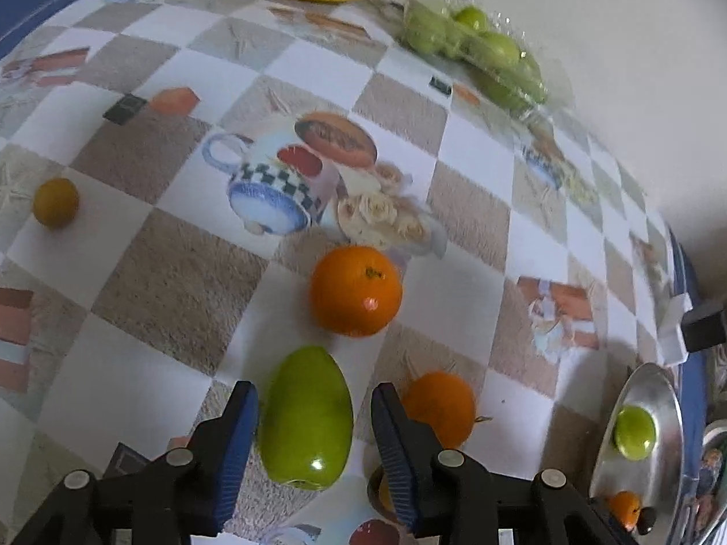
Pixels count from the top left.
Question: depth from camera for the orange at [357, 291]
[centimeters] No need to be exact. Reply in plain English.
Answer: The orange at [357, 291] lies at roughly 14 cm from the camera.

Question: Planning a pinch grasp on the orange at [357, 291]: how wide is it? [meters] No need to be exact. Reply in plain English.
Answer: The true width of the orange at [357, 291] is 0.04 m.

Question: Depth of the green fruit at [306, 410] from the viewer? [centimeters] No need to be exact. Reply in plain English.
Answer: The range from the camera to the green fruit at [306, 410] is 11 cm.

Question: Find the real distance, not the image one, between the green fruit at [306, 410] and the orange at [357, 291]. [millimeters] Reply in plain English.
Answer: The green fruit at [306, 410] and the orange at [357, 291] sit about 53 mm from each other.

